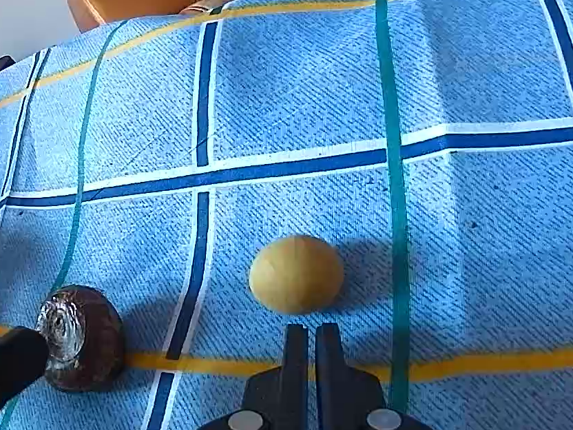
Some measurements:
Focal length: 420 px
- If the image were mirrored left-to-right, which side would the small yellow fruit at (297, 273) be on relative to the dark wrinkled fruit at (79, 323), left or right?
- left
- To slide the dark wrinkled fruit at (79, 323) to the horizontal centre of the photo, which way should it move, left or right?
- right
